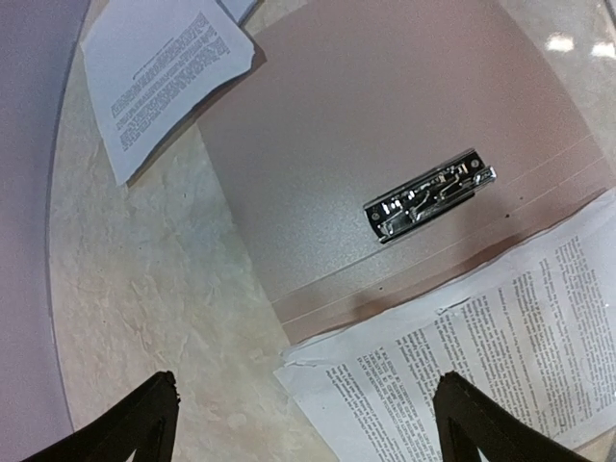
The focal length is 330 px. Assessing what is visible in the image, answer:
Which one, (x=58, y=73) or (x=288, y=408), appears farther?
(x=58, y=73)

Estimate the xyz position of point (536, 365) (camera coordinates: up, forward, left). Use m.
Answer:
(-0.109, 0.196, -0.180)

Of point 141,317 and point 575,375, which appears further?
point 141,317

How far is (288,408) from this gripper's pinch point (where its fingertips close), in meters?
0.203

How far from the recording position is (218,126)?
0.292 metres

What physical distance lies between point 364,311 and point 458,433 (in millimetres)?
167

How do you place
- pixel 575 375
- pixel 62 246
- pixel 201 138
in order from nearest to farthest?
pixel 575 375 → pixel 201 138 → pixel 62 246

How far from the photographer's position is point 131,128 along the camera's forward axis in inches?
13.06

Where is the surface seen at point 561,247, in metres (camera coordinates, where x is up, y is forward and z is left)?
(-0.016, 0.191, -0.189)

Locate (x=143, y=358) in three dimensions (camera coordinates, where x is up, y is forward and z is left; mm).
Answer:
(-149, 317, 181)

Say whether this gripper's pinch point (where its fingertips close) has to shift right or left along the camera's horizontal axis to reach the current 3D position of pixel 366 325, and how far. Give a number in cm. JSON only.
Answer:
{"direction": "right", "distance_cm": 4.1}

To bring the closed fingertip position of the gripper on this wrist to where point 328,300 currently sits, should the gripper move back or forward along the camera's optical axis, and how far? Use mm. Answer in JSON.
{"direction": "forward", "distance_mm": 161}

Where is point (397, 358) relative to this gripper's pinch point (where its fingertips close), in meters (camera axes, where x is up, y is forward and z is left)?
(-0.044, 0.126, -0.067)

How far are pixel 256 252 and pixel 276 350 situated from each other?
86mm

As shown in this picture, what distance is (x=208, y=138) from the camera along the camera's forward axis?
0.967 ft

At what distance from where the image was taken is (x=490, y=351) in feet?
0.679

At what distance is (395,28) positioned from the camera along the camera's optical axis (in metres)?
0.242

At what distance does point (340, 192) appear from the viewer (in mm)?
254

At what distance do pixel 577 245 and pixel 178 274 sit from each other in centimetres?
34.9

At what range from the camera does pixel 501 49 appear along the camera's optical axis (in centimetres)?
21.3

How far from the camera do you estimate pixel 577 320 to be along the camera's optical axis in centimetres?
18.7

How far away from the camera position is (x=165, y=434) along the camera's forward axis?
3.17 inches

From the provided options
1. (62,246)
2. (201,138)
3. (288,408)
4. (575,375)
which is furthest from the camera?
(62,246)

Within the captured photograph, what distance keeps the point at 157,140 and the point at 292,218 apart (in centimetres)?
17.7

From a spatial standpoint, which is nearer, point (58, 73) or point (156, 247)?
point (156, 247)

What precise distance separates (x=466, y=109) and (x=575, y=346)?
0.209 m

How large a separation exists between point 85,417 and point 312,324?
16.34 inches
